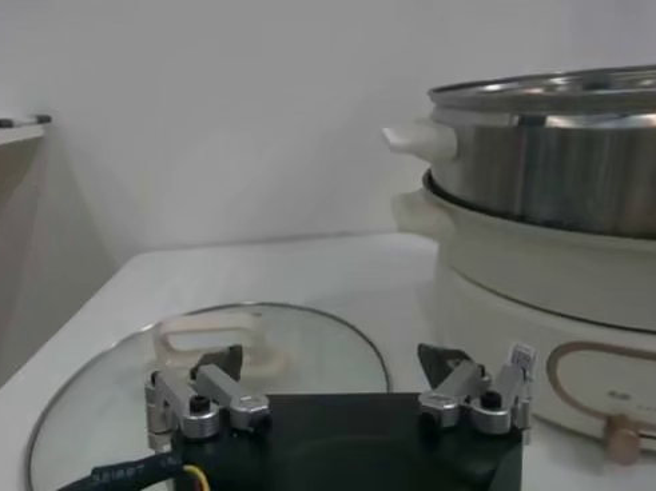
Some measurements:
Measure the straight-line distance from the spot at pixel [588, 168] to the spot at pixel [39, 74]. Answer in millimetres. A rough figure will do. Answer: 668
what depth is the spot at pixel [104, 163] at
Answer in millimetres. A rough figure will do. Answer: 632
Check: the spot at pixel [274, 234] nearer than 1400 mm to camera? Write 1 for yes and 0 for no. Answer: 1
depth check: the spot at pixel [39, 74] vs the spot at pixel [465, 323], which is farther Answer: spot at pixel [39, 74]
Quick sanity check: the spot at pixel [40, 276] more than 1000 mm out from the camera? Write 1 for yes and 0 for no. Answer: 0
Going by depth from the camera, is the spot at pixel [588, 168] the nearer one relative to the spot at pixel [36, 116]? Write 1 for yes and 0 for no. Answer: 1
